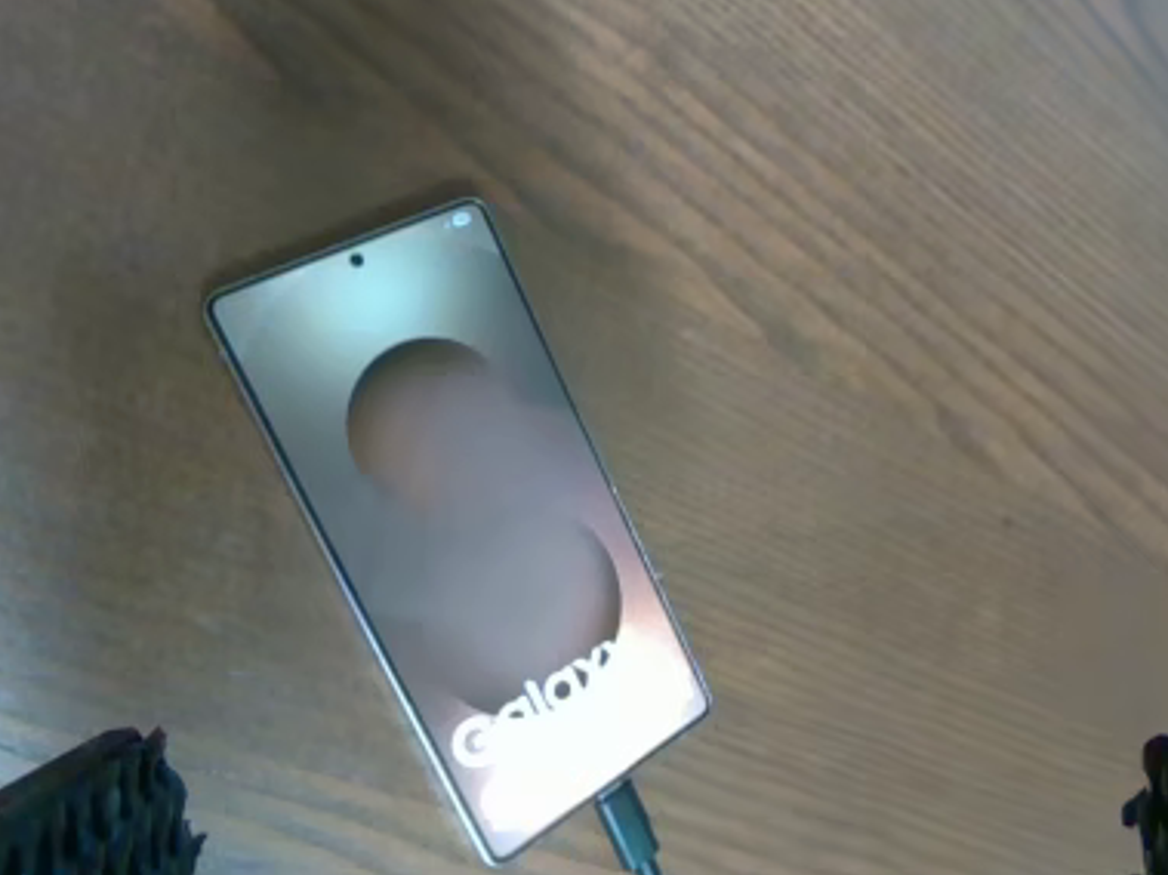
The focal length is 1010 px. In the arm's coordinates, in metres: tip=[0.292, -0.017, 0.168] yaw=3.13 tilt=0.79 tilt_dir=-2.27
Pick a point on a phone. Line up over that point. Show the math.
Phone: pixel (383, 343)
Spot straight below the gripper: (280, 649)
Offset right in the picture ≈ 0.018 m
Offset up in the picture ≈ 0.077 m
Picture right, in the arm's axes = (cos(yaw), sin(yaw)) = (cos(3.13), sin(3.13)) = (-1.000, 0.012)
Picture up, in the arm's axes = (-sin(yaw), cos(yaw)) = (-0.012, -1.000)
Move = offset right * picture right + offset up * picture up = 0.018 * (-1.000, 0.012) + 0.077 * (-0.012, -1.000) = (-0.019, -0.077) m
Goal = tip + move = (0.292, -0.017) + (-0.019, -0.077) = (0.273, -0.094) m
Length of the move = sqrt((-0.019)^2 + (-0.077)^2) = 0.079 m
Lined up before the move (within 0.02 m)? 0.079 >= 0.02, so no
